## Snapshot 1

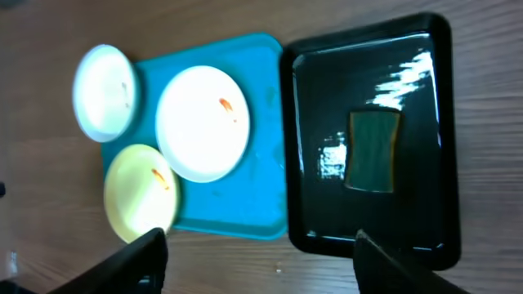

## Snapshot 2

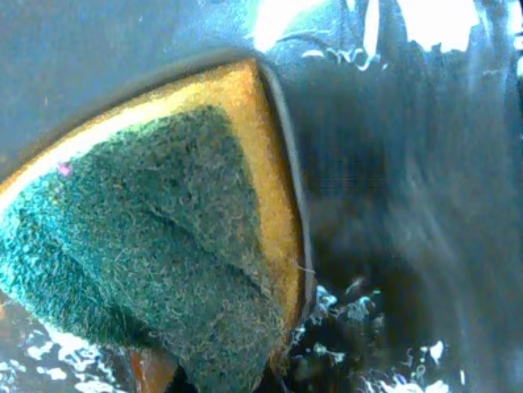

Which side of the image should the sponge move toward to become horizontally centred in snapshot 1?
left

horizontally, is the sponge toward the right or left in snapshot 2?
left

